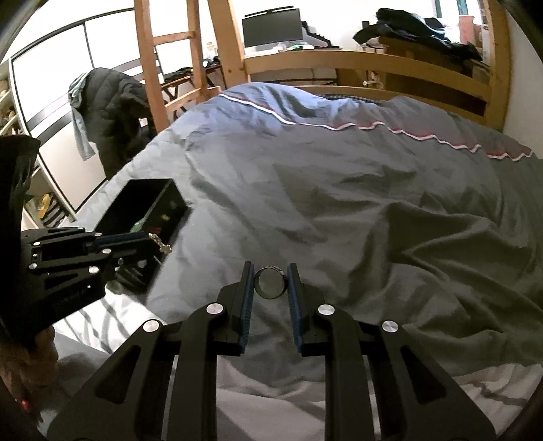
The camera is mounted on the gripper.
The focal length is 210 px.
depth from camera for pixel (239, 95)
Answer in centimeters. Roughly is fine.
50cm
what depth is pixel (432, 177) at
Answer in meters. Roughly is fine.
0.27m
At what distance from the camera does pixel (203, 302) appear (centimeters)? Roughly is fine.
22cm
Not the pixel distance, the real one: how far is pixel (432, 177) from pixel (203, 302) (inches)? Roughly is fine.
15in
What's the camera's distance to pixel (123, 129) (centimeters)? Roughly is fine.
103cm
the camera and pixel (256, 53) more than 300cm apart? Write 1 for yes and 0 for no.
0
